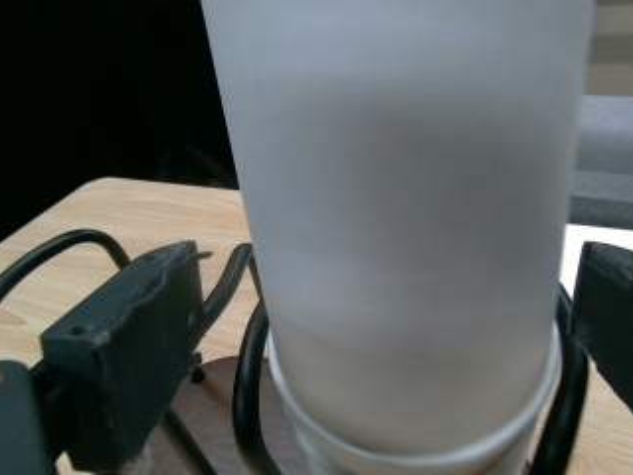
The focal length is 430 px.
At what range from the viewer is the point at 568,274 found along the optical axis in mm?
282

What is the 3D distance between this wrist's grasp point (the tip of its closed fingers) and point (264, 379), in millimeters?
163

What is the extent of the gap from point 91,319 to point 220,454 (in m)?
0.182

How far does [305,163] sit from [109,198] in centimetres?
47.8

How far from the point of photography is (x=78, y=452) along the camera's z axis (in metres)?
0.067

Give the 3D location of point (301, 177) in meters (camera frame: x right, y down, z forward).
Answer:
(-0.002, -0.008, 0.054)

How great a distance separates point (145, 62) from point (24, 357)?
1107mm

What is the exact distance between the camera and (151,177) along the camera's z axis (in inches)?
57.02

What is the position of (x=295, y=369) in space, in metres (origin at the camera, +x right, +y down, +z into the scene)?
(-0.003, 0.022, 0.074)

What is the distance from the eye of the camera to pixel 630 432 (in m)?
0.197

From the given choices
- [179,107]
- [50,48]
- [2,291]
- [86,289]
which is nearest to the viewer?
[2,291]

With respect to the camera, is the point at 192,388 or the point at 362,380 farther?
the point at 192,388

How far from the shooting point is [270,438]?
8.67 inches

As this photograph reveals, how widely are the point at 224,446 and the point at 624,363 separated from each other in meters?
0.201

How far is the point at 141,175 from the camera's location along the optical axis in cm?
141.5

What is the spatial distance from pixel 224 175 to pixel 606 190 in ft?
4.209

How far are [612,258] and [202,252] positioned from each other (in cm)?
33.2

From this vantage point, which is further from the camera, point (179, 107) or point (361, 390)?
point (179, 107)

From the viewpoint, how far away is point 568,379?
7.8 cm

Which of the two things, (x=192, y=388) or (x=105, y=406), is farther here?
(x=192, y=388)

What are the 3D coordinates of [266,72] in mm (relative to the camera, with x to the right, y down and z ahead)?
(-6, -19, 51)

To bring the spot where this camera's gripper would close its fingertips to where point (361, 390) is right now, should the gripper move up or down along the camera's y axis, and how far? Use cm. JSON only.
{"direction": "down", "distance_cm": 1.8}

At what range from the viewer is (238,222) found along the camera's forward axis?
400mm

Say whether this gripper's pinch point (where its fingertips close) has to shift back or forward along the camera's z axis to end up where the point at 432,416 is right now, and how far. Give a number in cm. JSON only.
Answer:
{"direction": "back", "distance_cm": 4.1}

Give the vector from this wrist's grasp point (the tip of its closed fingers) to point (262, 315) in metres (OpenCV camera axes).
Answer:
(-0.031, 0.013, -0.001)

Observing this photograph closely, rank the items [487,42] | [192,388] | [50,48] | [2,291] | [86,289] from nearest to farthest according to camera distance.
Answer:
1. [487,42]
2. [2,291]
3. [192,388]
4. [86,289]
5. [50,48]

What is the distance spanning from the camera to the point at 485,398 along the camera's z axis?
0.238 feet
